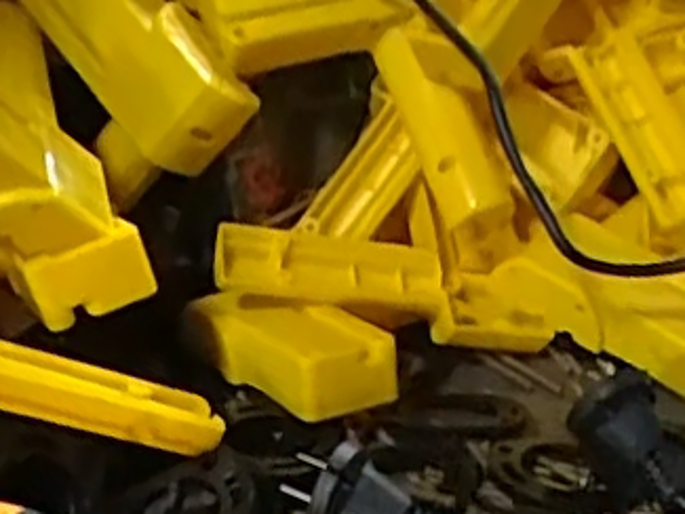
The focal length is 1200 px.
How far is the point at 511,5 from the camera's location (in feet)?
1.687

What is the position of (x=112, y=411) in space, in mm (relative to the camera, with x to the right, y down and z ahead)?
(-76, 52, 403)

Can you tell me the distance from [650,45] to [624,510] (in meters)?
0.217

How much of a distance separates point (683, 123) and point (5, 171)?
282mm

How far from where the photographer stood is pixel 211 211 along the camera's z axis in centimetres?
53.4

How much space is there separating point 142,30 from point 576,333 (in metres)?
0.215

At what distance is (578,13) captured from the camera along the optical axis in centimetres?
53.1

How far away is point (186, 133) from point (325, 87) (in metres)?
0.095

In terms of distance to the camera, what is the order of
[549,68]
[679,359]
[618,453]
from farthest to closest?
[549,68]
[679,359]
[618,453]

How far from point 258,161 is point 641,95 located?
0.558 feet

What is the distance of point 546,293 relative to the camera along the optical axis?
0.487 metres

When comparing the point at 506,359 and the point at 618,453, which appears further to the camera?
the point at 506,359

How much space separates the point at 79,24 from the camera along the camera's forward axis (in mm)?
505

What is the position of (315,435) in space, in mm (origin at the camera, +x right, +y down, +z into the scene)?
(-10, 67, 448)

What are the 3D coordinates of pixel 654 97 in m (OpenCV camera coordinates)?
(0.136, -0.069, 0.518)

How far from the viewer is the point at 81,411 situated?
0.400m

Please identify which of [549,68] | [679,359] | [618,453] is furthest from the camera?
[549,68]

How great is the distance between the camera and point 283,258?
1.629ft

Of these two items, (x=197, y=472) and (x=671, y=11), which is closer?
(x=197, y=472)

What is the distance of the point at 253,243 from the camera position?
0.494 meters

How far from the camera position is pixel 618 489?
0.410 meters

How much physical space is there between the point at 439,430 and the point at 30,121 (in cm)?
18.6
